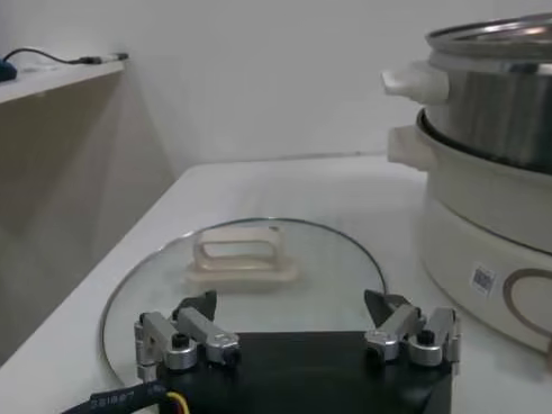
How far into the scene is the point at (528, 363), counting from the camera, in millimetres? 271 mm.
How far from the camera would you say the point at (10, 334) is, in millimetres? 1084 mm.
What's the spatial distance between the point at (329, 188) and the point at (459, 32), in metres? 0.274 m.
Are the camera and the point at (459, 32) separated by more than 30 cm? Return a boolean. True
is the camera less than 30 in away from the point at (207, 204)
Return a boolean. True
